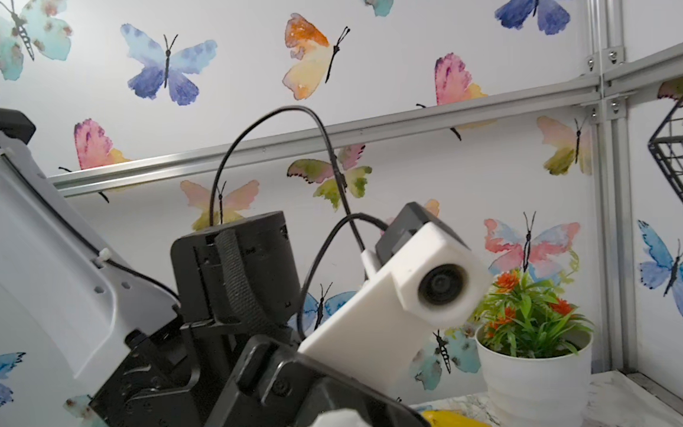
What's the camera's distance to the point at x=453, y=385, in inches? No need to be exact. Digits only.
25
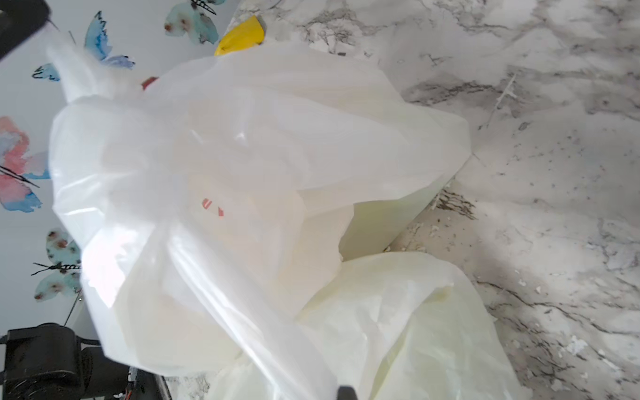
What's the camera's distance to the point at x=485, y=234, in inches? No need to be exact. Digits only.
9
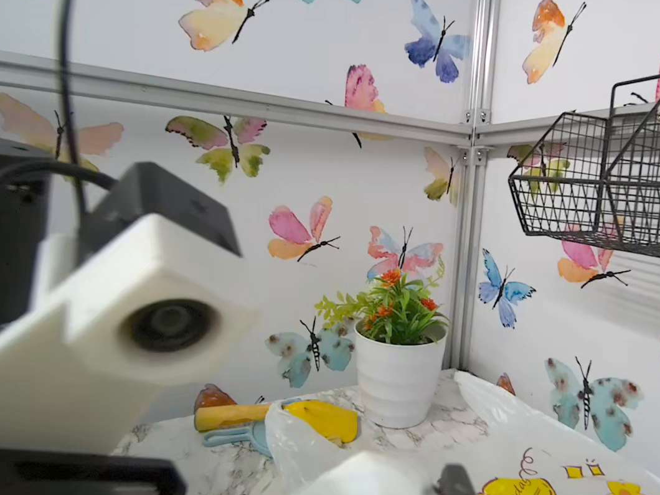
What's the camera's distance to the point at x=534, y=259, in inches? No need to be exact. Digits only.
23
